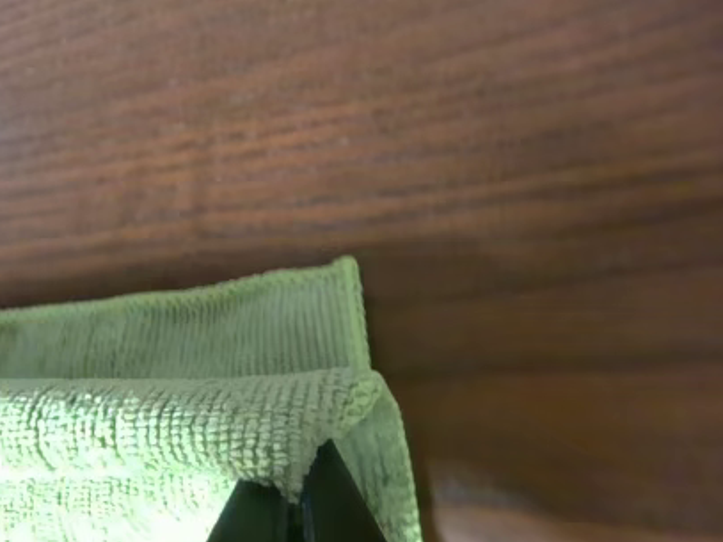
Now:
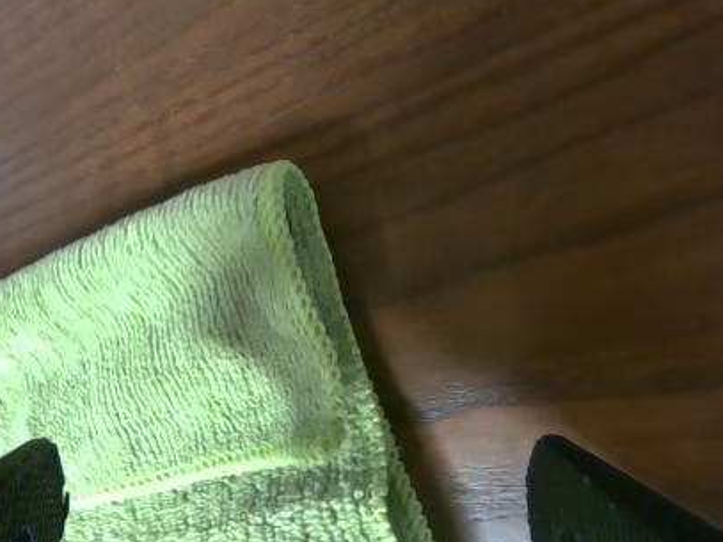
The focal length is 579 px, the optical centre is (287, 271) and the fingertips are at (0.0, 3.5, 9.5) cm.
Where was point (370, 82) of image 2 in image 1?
[425, 165]
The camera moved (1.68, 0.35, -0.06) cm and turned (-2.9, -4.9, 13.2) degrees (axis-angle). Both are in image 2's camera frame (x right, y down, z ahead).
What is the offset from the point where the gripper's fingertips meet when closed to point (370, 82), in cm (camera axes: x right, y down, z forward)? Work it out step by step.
In image 1: (425, 165)
Lens distortion: small
Corrected for the turn = (425, 165) rotated by (2.9, 4.9, -13.2) degrees = (448, 96)
Disparity in x = 448 - 370 = 78 px
Pixels from centre = 448 - 287 = 161 px
Depth = (focal length × move right - pixels from centre × move ahead) / disparity = (579 × 1.68 - 161 × (-0.06)) / 78 = (972.72 - (-9.66)) / 78 = 982.38 / 78 = 12.6 cm
Right of the camera = (x - centre x) × depth / focal length = (370 - 287) × 12.6 / 579 = 1.8 cm
Down from the camera = (y - centre y) × depth / focal length = (82 - 271) × 12.6 / 579 = -4.1 cm
From the fingertips = (right, down, depth) - fingertips = (1.8, -4.1, 12.6) - (0.0, 3.5, 9.5) = (1.8, -7.6, 3.1) cm
Would the fingertips close on that exact spot? no
